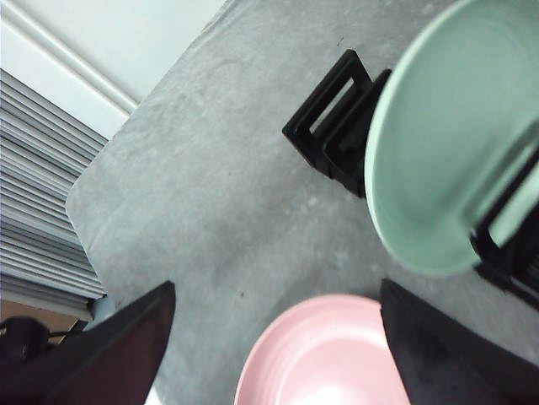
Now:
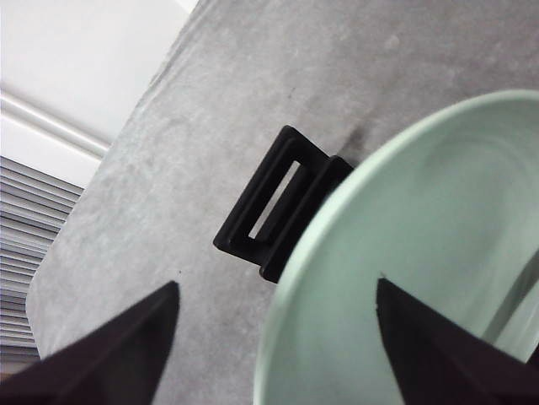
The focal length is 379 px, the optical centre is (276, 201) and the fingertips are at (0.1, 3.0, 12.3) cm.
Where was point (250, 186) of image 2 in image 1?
[314, 94]
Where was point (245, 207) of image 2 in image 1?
[309, 107]
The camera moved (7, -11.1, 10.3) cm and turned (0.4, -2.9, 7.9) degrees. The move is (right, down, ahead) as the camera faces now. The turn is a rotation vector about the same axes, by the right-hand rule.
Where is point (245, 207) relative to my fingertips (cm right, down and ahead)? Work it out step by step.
In image 1: (309, 107)
Lens distortion: small
Corrected for the turn = (309, 107) rotated by (-0.4, 2.9, -7.9) degrees = (315, 104)
Disparity in y = 104 - 207 = -103 px
Pixels from centre = 104 - 201 = -97 px
Depth = (focal length * move down - pixels from centre * move ahead) / disparity = (379 * (-11.1) - (-97) * 10.3) / (-103) = (-4206.9 - (-999.1)) / (-103) = -3207.8 / (-103) = 31.1 cm
Right of the camera = (x - centre x) * depth / focal length = (245 - 276) * 31.1 / 379 = -2.5 cm
Down from the camera = (y - centre y) * depth / focal length = (207 - 201) * 31.1 / 379 = 0.5 cm
Offset = (right, down, depth) - fingertips = (-2.5, 0.5, 31.1) - (0.1, 3.0, 12.3) = (-2.6, -2.5, 18.8) cm
If I closed now, would that point be between the fingertips? no
